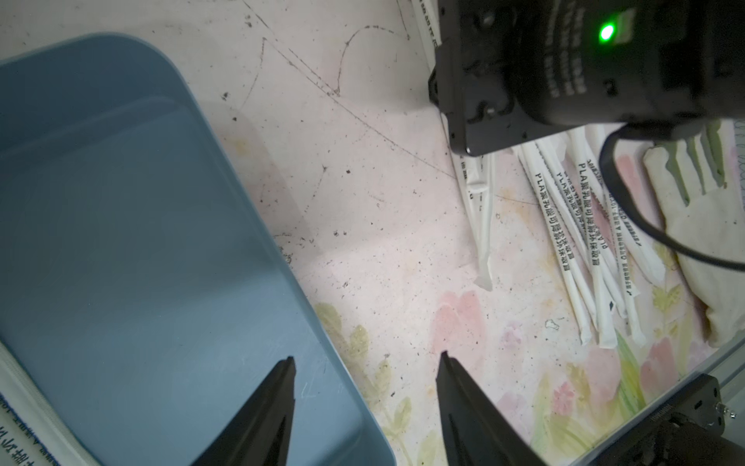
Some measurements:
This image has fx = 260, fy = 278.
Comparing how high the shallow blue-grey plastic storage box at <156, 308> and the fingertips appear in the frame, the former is higher.
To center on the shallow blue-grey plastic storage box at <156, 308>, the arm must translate left.
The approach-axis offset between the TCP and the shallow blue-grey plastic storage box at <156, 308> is 2 inches.
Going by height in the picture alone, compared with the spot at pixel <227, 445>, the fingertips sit higher.
